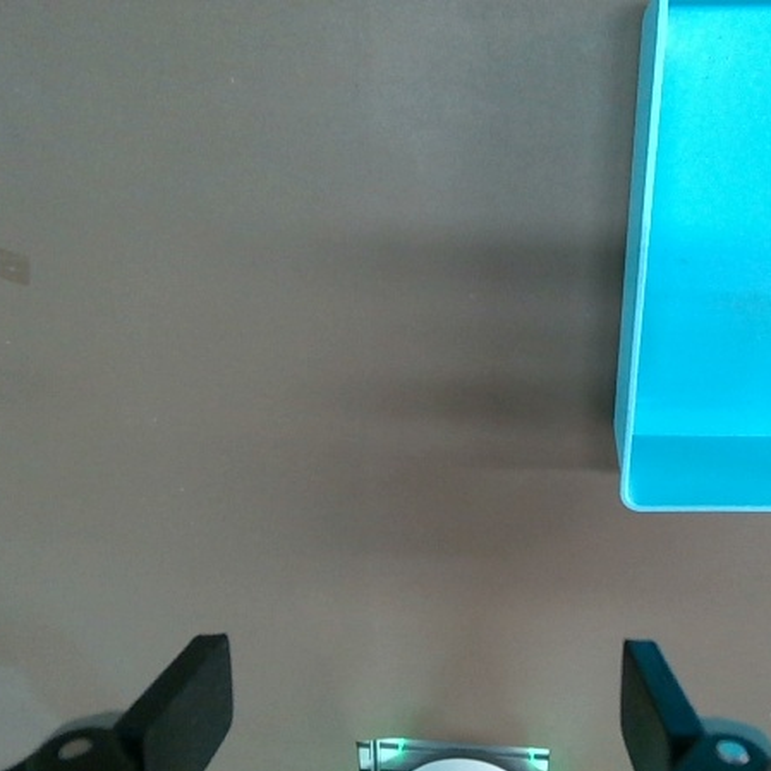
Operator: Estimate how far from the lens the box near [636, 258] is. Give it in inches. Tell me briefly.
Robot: Close to 15.5 inches.
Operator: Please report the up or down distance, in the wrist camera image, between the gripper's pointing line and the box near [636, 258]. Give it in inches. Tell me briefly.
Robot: 4.9 inches up relative to the gripper axis.
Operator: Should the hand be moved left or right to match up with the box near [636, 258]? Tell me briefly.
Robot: Pretty sure it's right.
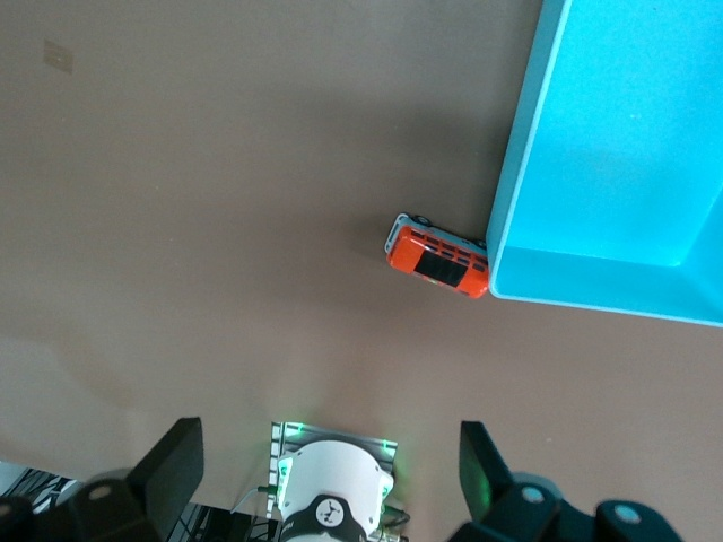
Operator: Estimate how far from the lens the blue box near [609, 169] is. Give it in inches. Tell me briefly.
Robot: Close to 17.2 inches.
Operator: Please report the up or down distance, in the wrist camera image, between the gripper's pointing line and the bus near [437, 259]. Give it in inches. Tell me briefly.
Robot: 1.6 inches up relative to the gripper axis.
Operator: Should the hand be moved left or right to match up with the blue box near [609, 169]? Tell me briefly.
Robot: Pretty sure it's right.
